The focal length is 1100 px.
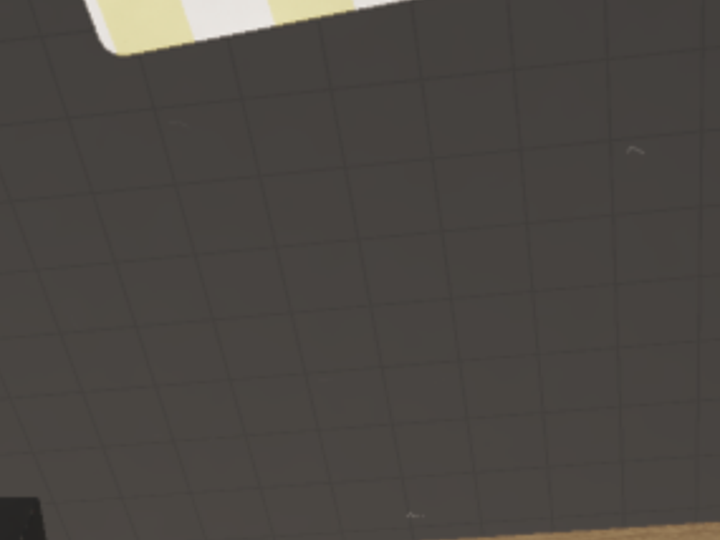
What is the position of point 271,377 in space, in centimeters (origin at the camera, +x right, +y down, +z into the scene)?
(-4.4, 5.4, 55.8)

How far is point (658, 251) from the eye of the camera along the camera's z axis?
1.641ft

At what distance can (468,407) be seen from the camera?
563 millimetres

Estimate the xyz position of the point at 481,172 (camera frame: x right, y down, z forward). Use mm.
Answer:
(54, -43, 481)

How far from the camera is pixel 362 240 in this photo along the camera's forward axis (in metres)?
0.506

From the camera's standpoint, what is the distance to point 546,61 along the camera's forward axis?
1.470 ft

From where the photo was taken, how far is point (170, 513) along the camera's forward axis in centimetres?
62.0

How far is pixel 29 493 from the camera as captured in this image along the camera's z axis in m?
0.617

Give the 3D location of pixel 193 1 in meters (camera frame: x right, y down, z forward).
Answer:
(-0.068, -0.109, 0.439)

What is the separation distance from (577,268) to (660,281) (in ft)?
0.131

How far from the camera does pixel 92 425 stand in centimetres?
58.4

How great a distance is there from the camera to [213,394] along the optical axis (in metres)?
0.567

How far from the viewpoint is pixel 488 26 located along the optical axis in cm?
44.1
